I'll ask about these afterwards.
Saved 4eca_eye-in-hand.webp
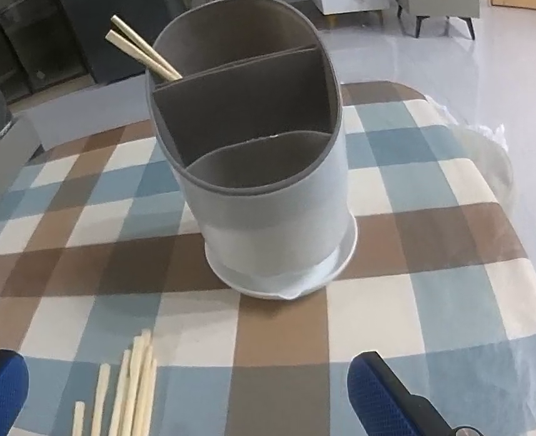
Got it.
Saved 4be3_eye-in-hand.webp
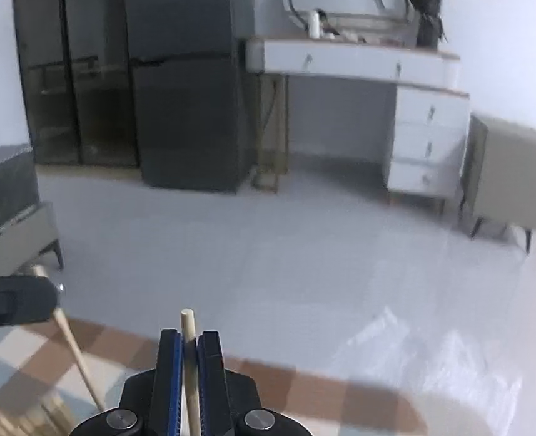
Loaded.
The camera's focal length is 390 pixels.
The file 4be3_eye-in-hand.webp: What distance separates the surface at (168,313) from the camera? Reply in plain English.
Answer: It's about 101.7 centimeters away.
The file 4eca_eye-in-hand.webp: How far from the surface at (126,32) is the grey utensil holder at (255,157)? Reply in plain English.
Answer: Around 10.9 centimeters, point to point.
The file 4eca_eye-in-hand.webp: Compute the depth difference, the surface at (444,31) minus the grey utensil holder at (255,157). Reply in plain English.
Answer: The surface at (444,31) is farther by 135.0 centimeters.
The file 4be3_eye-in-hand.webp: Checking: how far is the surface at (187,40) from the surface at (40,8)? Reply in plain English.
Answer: I get 94.7 centimeters.
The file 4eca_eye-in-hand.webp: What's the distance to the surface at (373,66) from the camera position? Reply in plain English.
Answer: It's 133.6 centimeters away.
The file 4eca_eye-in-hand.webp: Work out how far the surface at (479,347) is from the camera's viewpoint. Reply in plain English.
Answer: I'd say 21.2 centimeters.
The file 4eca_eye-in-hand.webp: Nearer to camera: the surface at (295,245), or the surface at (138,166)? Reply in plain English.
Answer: The closer one is the surface at (295,245).
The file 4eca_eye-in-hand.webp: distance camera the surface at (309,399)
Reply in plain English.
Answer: Depth: 21.0 centimeters.
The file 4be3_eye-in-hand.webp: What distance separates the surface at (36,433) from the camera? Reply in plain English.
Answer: I'd say 28.4 centimeters.
